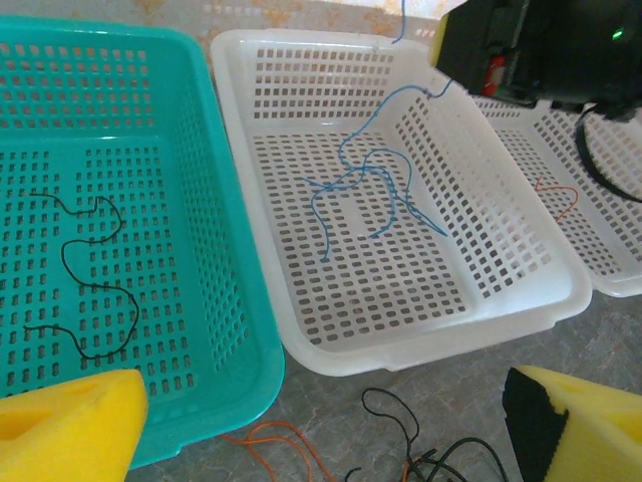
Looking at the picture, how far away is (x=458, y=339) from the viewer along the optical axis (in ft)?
0.863

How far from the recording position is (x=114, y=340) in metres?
0.304

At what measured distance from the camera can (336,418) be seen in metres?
0.319

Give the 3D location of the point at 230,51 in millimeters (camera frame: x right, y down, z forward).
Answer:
(-84, -185, 383)

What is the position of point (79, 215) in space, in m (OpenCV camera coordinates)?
(-0.214, -0.024, 0.354)

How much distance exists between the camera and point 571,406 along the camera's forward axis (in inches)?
2.74

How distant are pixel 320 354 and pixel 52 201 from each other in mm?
286

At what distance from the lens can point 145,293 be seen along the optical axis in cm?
32.9

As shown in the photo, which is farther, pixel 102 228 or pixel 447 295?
pixel 447 295

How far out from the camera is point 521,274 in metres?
0.363

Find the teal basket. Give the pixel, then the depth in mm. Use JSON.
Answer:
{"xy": [215, 282], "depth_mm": 300}

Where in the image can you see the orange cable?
(285, 442)

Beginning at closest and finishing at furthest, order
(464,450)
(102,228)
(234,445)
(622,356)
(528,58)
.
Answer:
(528,58)
(234,445)
(464,450)
(102,228)
(622,356)

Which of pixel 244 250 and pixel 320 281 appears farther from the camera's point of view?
pixel 320 281

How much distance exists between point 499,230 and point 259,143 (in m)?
0.273

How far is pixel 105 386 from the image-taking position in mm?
81

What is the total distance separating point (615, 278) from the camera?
1.578 feet

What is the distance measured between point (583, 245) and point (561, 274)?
222 millimetres

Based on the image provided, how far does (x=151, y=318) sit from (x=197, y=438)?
0.148m

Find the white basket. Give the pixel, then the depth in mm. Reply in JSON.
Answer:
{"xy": [420, 339], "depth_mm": 257}
